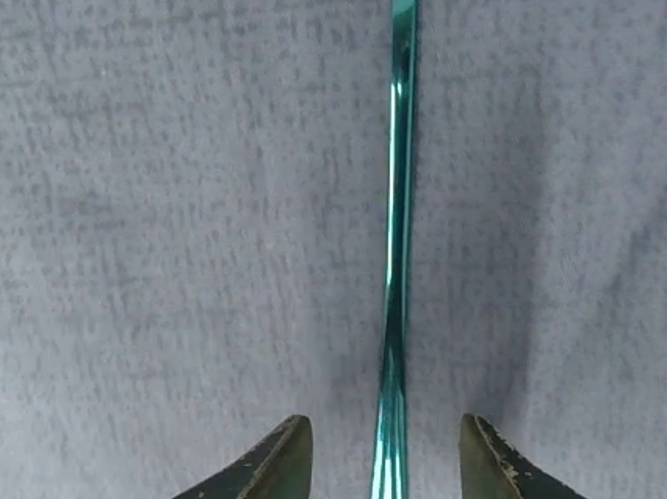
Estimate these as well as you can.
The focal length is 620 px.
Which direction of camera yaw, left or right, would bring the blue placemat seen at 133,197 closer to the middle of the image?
left
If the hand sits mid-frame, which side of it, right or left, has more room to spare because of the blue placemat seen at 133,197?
right
